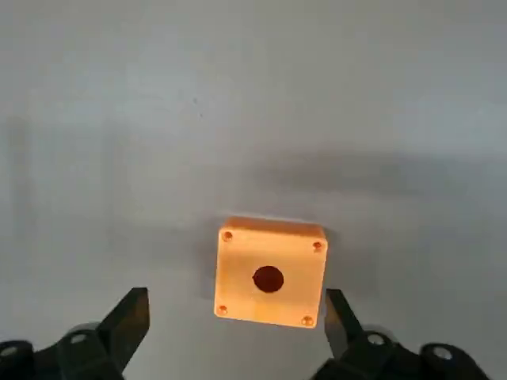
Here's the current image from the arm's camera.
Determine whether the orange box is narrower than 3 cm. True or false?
false

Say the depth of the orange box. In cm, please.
22.0

